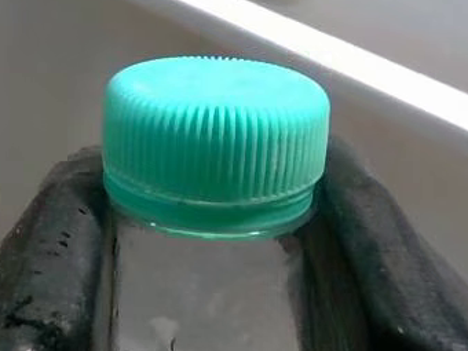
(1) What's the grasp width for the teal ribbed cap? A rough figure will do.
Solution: 29 millimetres.
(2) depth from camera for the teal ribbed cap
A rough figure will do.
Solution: 65 millimetres.
